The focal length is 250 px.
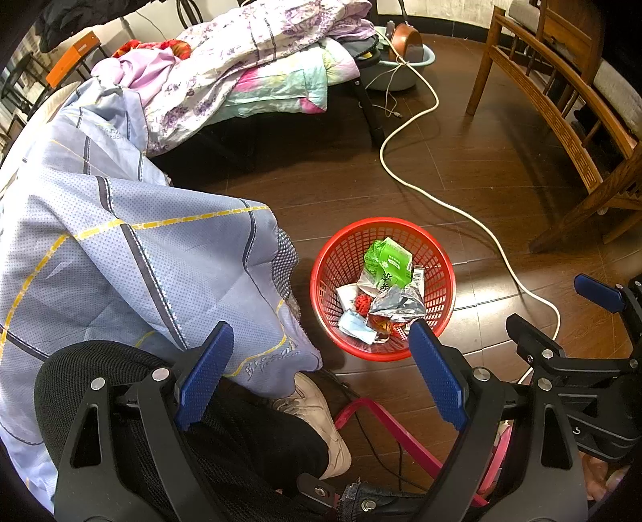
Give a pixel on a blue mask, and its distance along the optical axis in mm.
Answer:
[355, 327], 366 mm

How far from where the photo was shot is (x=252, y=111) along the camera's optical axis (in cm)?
43.3

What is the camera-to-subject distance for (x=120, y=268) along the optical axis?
11.0 centimetres

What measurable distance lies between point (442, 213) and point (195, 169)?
2.511 feet

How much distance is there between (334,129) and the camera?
681 mm

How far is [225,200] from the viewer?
0.767 ft

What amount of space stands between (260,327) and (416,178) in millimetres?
544

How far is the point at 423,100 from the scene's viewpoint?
2.244 ft

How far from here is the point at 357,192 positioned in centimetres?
59.6

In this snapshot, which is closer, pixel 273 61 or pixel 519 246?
pixel 273 61

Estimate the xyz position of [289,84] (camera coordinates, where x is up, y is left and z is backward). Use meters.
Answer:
(0.327, 0.061, -0.384)

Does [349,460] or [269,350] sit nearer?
[269,350]

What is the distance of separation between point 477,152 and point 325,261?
60.6cm

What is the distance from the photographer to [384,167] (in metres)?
0.60

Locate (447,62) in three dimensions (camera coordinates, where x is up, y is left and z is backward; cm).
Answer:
(90.9, -58.9, -77.5)

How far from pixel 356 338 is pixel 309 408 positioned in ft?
0.54

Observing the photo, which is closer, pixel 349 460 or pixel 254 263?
pixel 254 263

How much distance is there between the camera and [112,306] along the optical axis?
127 millimetres
